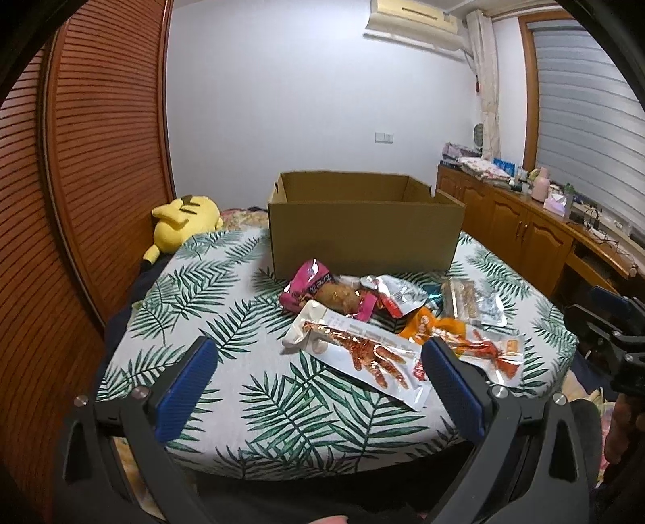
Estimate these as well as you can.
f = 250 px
distance the open cardboard box at <363, 233> to point <124, 199>: 34.1 inches
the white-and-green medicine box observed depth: white-and-green medicine box not found
point <284, 86> range from camera: 63.3 inches
snack packets in frame: 1
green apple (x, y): can't see any green apple
